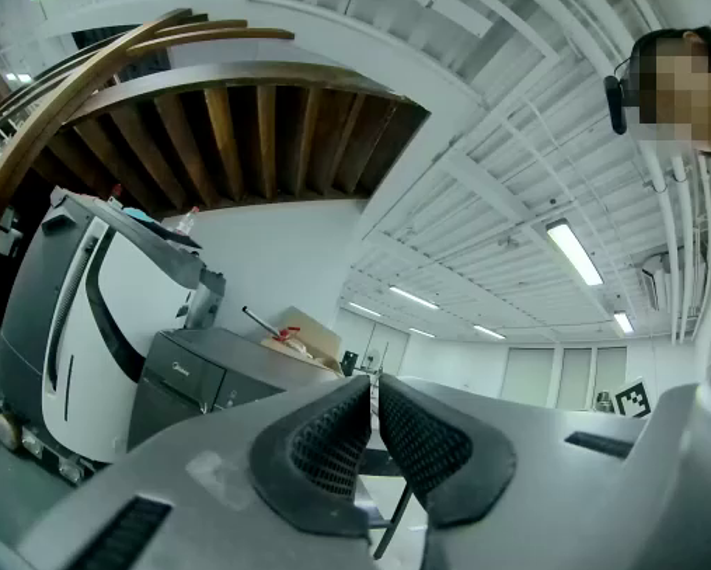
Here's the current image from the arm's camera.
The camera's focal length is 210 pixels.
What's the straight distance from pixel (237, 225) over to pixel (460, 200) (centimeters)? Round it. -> roughly 216 centimeters
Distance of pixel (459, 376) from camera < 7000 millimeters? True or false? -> true
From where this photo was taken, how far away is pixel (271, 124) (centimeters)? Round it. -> roughly 110 centimeters
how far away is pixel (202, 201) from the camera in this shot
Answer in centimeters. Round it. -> roughly 159 centimeters
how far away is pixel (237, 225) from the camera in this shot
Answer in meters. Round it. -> roughly 1.79 meters
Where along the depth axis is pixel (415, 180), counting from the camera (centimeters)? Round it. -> roughly 159 centimeters
